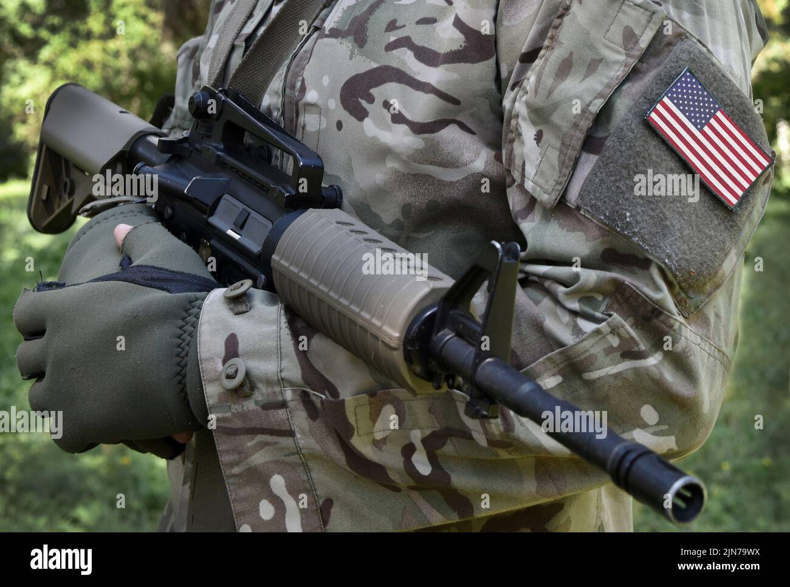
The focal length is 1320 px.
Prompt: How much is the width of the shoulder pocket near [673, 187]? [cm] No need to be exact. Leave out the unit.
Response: 13

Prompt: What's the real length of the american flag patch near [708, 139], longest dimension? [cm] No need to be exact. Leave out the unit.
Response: 9

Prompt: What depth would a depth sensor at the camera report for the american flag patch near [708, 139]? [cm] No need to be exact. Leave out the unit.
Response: 92

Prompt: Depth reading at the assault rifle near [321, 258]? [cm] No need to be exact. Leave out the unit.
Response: 94

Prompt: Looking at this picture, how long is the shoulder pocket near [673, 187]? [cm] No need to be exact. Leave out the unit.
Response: 19

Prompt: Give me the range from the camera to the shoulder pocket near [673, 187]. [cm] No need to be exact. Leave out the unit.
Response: 92

